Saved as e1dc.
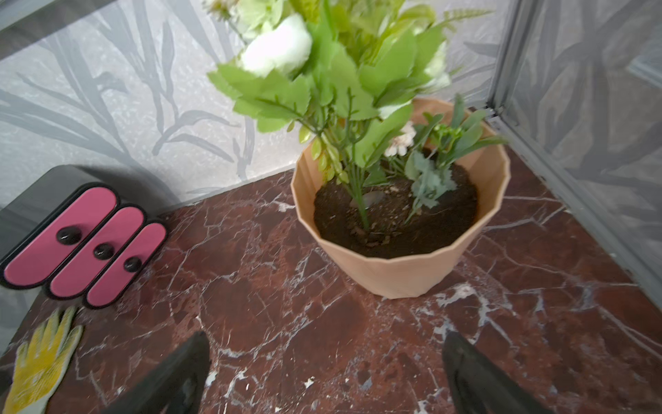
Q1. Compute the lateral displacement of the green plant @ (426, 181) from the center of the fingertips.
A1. 96 mm to the right.

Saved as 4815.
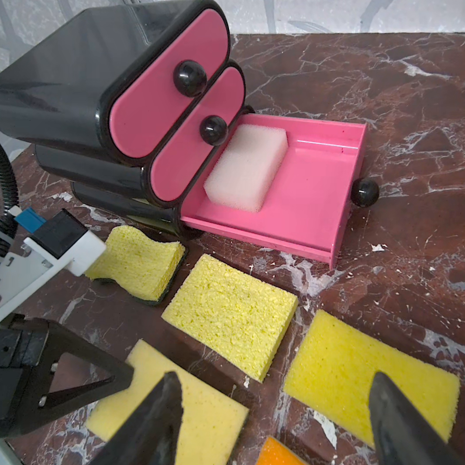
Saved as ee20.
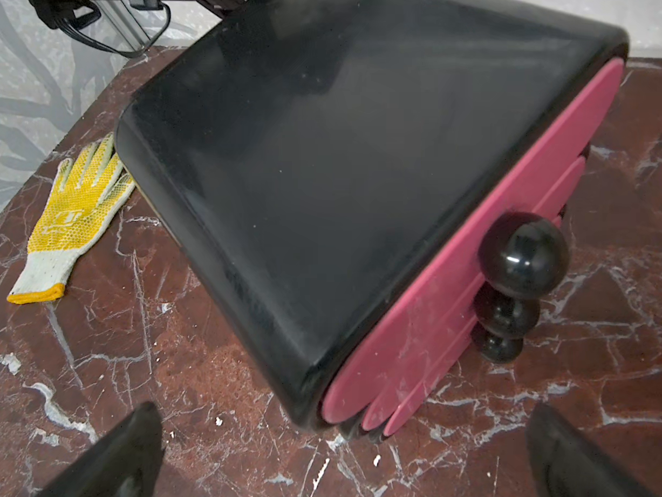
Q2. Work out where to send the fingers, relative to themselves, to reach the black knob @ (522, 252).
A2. 67 mm to the right; 15 mm up; 52 mm forward.

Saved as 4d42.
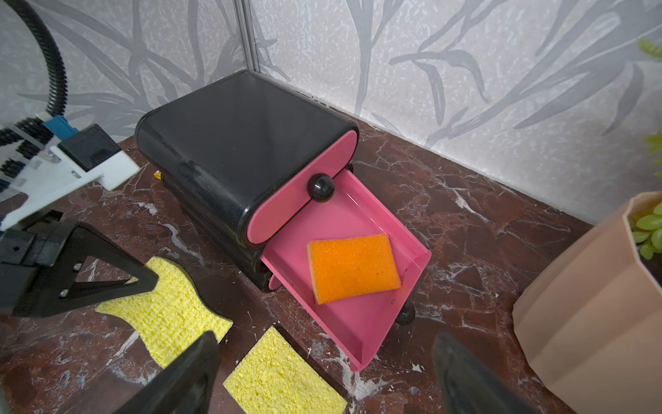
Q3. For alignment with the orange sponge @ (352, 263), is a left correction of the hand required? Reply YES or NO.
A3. NO.

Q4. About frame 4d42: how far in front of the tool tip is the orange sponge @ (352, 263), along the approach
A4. Around 178 mm.

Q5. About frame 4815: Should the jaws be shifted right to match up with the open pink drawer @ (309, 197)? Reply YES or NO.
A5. YES.

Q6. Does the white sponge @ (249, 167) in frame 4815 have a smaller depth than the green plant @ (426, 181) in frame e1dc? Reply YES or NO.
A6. NO.

